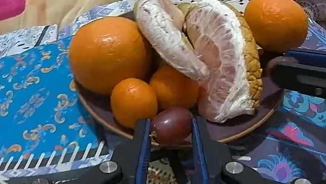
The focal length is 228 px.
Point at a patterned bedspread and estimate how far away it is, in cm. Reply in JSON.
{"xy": [17, 87], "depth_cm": 19.2}
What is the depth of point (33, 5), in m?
0.391
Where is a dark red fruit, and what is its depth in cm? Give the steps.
Location: (172, 124)
Endpoints: (168, 147), (174, 107)
Size in the image = sqrt((174 - 168)^2 + (147 - 107)^2) = 40 px
Physical size: about 2.3 cm
Depth = focal length * physical size / size in the image = 228 * 2.3 / 40 = 13.1 cm
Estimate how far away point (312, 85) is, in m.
0.117
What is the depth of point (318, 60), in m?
0.137
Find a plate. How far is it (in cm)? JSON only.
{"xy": [261, 120], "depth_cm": 14.5}
